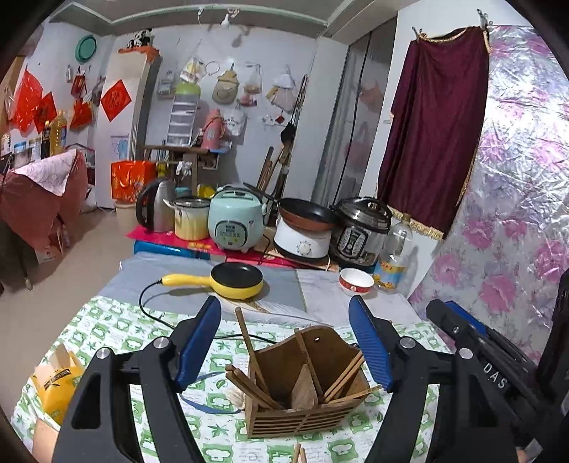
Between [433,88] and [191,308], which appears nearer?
[191,308]

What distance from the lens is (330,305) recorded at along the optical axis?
0.63 metres

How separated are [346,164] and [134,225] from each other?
2176mm

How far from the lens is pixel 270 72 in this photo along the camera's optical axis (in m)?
1.75

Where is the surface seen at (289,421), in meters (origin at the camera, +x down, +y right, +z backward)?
(0.228, 0.005, -0.211)

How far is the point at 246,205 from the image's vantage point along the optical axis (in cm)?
76.0

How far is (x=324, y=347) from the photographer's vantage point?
9.44 inches

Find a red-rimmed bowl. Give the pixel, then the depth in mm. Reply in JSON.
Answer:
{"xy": [356, 281], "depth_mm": 687}

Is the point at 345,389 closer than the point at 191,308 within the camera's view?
Yes

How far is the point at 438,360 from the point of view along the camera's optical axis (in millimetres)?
74

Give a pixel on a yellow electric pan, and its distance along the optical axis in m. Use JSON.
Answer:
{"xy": [237, 281], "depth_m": 0.579}

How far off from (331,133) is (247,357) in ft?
7.24

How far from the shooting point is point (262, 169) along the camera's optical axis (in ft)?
7.34

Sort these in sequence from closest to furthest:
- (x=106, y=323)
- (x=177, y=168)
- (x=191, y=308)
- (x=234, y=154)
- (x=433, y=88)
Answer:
(x=106, y=323) → (x=191, y=308) → (x=433, y=88) → (x=177, y=168) → (x=234, y=154)

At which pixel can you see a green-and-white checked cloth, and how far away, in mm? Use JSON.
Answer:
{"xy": [117, 335], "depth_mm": 329}

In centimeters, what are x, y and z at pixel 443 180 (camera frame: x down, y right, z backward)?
(-21.5, 54.9, -59.1)

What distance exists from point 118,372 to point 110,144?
2.47 metres

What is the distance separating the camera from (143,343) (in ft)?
1.11

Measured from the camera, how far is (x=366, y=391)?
0.21 metres

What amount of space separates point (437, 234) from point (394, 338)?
2.230ft
